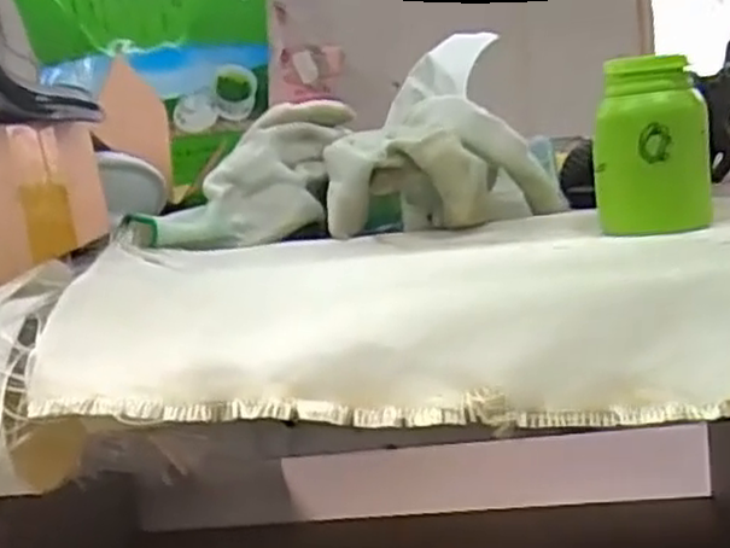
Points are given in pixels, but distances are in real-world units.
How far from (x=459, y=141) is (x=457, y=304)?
0.122 m

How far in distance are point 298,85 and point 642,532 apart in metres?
1.720

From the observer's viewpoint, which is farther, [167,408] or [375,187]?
[375,187]

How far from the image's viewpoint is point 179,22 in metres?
0.845

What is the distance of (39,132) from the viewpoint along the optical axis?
523 mm

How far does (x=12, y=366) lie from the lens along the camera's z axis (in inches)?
14.31

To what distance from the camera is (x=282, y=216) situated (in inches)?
20.88

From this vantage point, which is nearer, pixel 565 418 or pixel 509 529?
pixel 565 418

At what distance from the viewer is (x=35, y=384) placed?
359 mm

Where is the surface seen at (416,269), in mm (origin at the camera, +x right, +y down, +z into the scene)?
(22, -2, 380)

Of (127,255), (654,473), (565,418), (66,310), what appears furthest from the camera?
(654,473)

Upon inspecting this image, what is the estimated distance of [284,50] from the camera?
2330 millimetres

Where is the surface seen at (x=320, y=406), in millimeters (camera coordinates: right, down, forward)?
(-17, 50, 340)

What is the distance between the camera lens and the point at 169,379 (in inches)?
13.90

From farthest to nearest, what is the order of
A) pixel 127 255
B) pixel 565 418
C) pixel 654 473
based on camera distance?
1. pixel 654 473
2. pixel 127 255
3. pixel 565 418

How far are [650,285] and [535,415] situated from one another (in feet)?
0.223

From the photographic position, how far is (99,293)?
0.398 meters

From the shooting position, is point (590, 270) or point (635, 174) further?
point (635, 174)

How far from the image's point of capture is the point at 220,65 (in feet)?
2.762

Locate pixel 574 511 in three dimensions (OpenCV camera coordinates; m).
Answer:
(0.226, 0.255, 0.969)

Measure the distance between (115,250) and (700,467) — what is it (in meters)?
0.683

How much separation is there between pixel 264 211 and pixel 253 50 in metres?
0.390

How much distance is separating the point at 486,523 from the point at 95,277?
0.693 m
